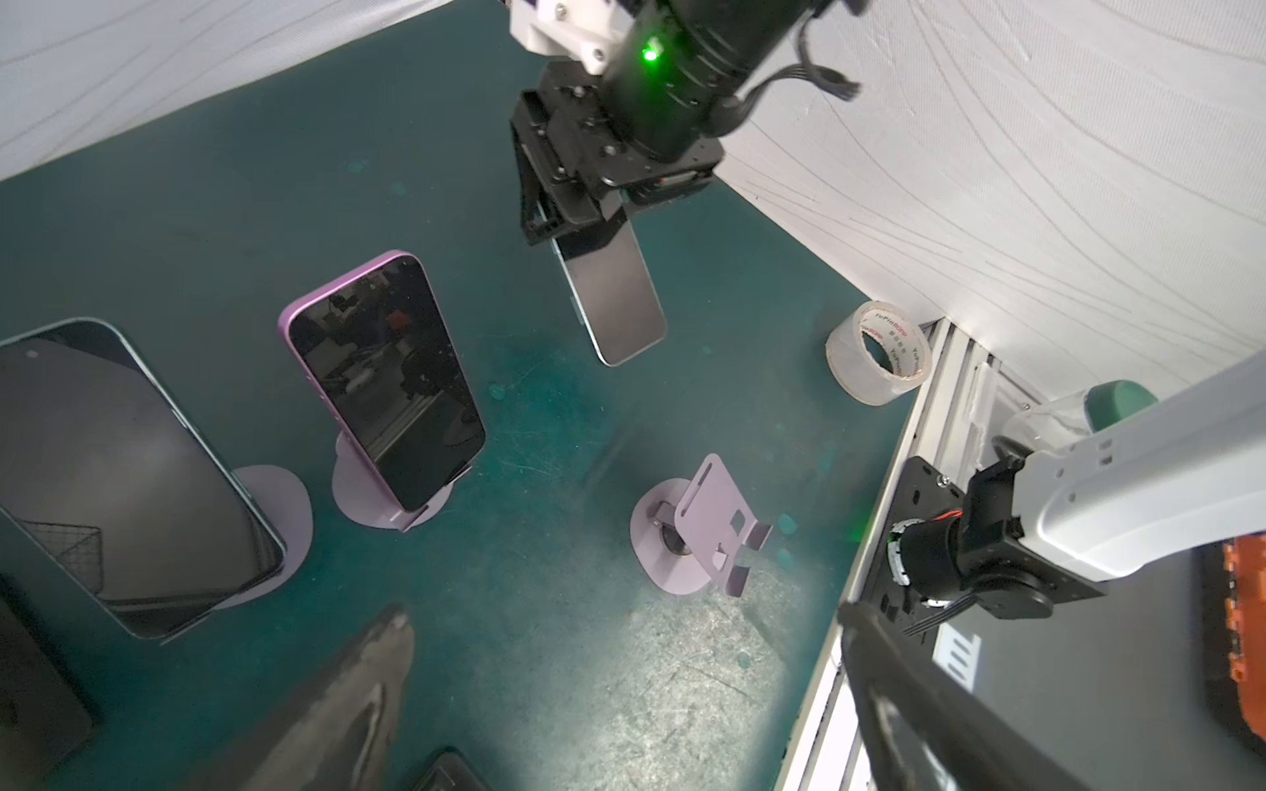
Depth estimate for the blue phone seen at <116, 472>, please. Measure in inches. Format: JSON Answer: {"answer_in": 8.2}
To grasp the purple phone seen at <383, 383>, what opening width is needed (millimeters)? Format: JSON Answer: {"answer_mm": 72}
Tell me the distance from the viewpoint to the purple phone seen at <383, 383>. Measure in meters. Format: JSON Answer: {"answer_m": 0.235}
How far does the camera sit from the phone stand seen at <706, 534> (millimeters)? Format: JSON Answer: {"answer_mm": 299}
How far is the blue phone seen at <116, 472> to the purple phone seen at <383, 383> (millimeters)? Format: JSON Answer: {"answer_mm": 121}
